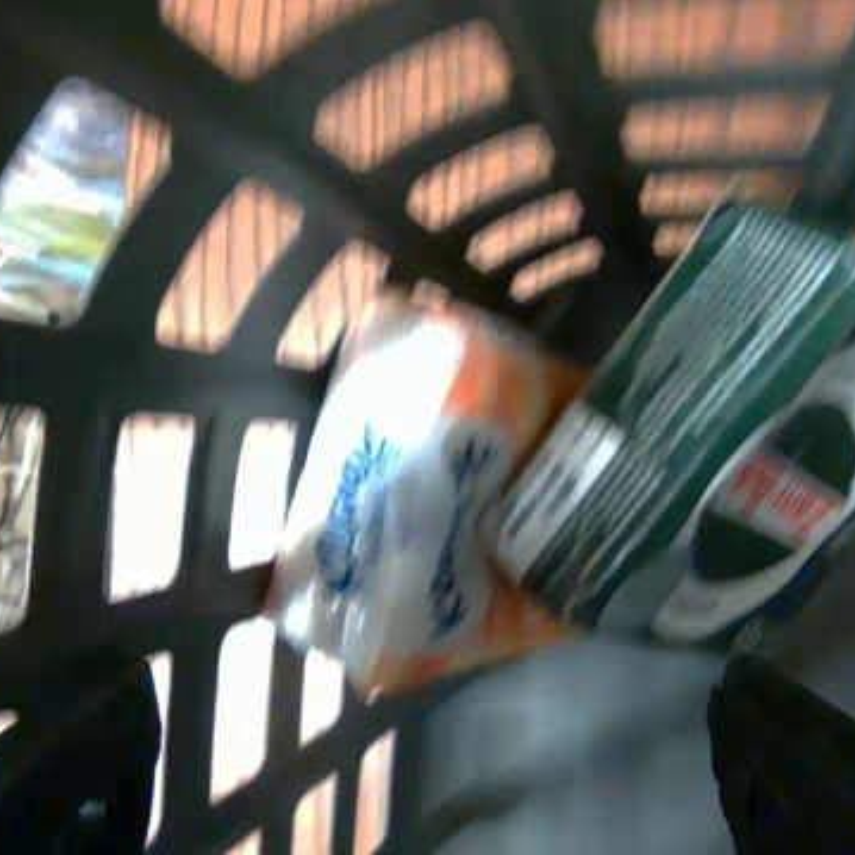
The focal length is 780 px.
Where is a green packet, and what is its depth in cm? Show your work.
Pixel: (758, 306)
Opposite edges: (548, 606), (814, 225)
Span in pixels = √((814 − 548)² + (606 − 225)²) = 465 px
Real span ≈ 6.5 cm
Depth = focal length × real span / span in pixels = 780 × 6.5 / 465 = 10.9 cm
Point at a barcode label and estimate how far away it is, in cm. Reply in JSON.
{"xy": [582, 441], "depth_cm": 11.2}
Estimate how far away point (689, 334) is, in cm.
11.1
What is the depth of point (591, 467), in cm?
11.2
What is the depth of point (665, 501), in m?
0.108
